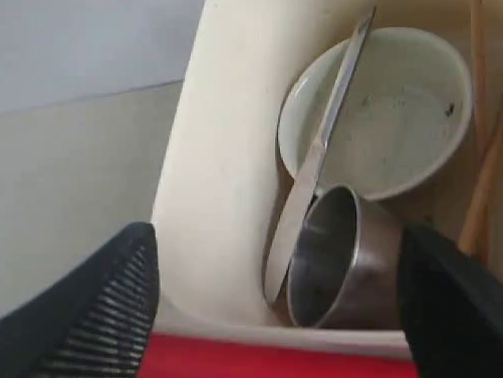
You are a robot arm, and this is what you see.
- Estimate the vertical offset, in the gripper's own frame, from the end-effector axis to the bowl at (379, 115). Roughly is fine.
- 5 centimetres down
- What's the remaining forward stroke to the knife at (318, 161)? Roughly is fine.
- ~20 centimetres
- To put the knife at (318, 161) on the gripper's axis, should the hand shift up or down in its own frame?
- down
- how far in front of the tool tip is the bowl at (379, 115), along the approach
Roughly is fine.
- ~24 centimetres
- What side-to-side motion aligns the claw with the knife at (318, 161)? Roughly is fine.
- 3 centimetres to the right
